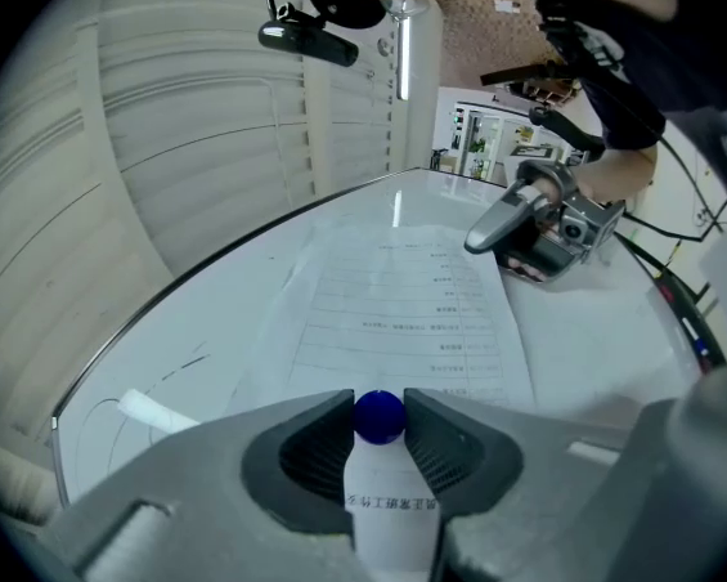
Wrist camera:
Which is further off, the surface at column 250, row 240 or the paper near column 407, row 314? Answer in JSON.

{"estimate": "surface at column 250, row 240"}

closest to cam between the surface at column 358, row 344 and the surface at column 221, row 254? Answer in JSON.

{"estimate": "surface at column 358, row 344"}

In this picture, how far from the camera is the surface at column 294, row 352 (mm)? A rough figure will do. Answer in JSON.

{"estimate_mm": 147}

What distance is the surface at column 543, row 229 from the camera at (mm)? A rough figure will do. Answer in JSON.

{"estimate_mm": 167}

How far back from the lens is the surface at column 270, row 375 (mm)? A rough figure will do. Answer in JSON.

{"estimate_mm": 134}

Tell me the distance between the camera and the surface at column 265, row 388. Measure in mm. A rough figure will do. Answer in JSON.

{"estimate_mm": 132}

